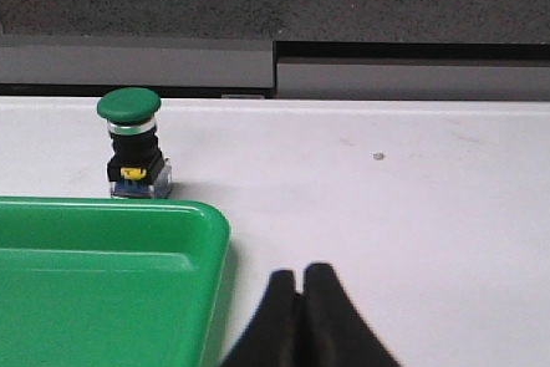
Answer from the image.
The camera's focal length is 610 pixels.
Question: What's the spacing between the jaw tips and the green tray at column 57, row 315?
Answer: About 0.255 m.

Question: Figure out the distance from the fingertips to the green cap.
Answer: About 0.283 m.

